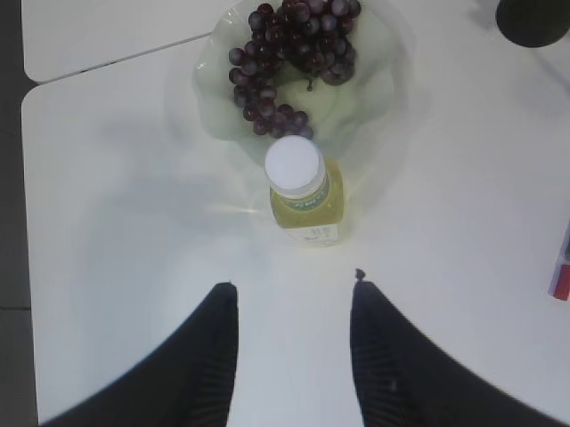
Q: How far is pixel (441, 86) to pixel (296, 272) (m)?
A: About 0.265 m apart.
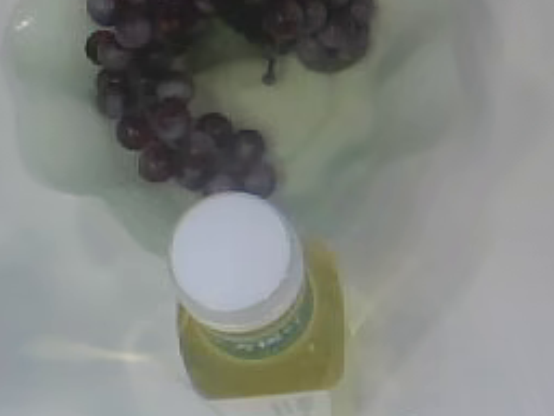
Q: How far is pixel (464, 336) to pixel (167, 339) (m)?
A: About 0.145 m apart.
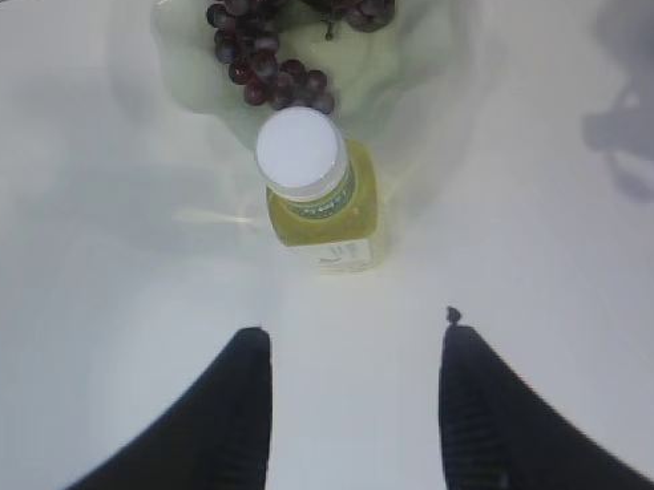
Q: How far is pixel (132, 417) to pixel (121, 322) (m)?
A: About 0.069 m apart.
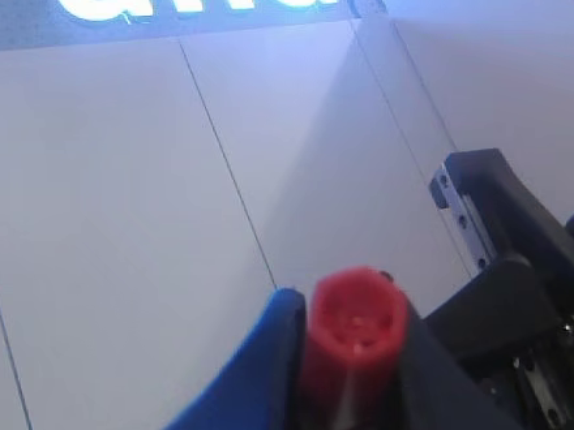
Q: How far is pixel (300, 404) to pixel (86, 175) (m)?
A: About 0.984 m apart.
